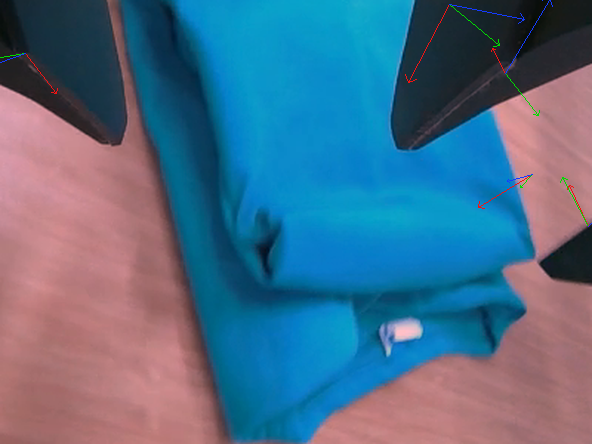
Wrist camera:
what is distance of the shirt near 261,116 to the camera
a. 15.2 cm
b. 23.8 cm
b
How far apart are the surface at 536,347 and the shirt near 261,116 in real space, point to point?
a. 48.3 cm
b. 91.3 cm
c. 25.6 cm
c
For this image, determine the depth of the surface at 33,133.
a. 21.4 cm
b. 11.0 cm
a
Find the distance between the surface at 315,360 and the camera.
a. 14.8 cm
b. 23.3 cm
b
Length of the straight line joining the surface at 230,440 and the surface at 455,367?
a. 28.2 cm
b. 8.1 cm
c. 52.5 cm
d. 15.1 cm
d
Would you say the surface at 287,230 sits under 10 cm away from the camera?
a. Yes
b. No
b
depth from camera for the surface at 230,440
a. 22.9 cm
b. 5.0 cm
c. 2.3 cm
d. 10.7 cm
a
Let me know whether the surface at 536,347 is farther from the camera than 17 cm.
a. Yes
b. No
a
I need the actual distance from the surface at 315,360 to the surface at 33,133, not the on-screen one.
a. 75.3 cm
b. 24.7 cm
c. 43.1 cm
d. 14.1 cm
d
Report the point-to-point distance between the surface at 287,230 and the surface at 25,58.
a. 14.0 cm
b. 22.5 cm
a
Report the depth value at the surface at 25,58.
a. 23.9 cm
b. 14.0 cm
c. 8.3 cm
c
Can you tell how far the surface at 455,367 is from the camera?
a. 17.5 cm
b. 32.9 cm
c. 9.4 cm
b
